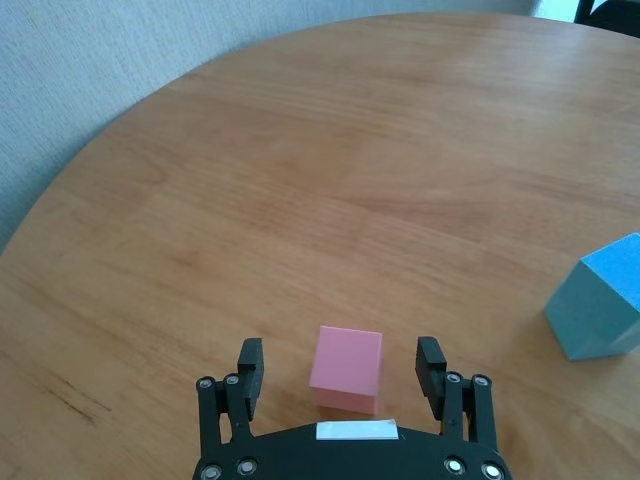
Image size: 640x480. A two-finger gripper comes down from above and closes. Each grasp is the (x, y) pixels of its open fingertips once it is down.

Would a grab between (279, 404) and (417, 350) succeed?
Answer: Yes

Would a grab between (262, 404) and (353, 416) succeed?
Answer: No

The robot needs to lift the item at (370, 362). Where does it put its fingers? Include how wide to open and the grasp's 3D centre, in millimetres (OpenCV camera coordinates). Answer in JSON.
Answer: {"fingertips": [[299, 369], [402, 384]], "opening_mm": 53, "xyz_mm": [17, 67, 198]}

